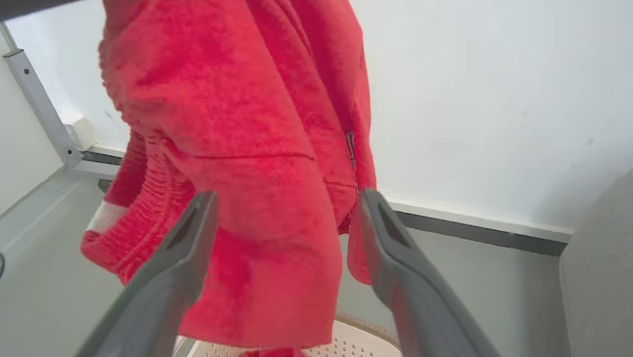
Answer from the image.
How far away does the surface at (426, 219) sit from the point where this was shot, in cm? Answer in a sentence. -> It's roughly 72.5 cm from the lens.
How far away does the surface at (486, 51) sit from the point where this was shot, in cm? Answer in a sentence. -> It's roughly 52.4 cm from the lens.
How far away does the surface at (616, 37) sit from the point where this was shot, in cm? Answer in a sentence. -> It's roughly 46.1 cm from the lens.
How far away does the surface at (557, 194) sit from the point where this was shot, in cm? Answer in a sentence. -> It's roughly 60.7 cm from the lens.
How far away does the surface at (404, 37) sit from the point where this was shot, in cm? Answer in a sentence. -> It's roughly 54.9 cm from the lens.
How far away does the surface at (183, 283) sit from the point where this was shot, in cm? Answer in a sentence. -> It's roughly 8.5 cm from the lens.
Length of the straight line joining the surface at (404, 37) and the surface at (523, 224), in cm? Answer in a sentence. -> My estimate is 40.2 cm.
